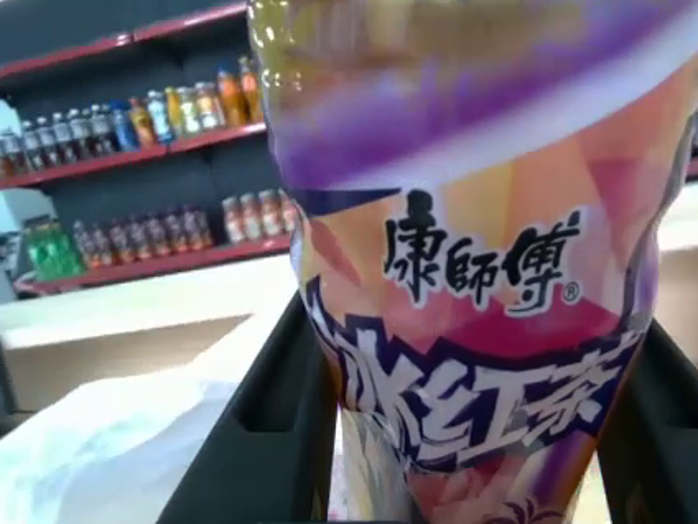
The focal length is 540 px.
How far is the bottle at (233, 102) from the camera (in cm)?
165.7
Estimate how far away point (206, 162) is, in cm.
203.5
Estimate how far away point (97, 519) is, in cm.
42.8
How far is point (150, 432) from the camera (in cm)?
45.5
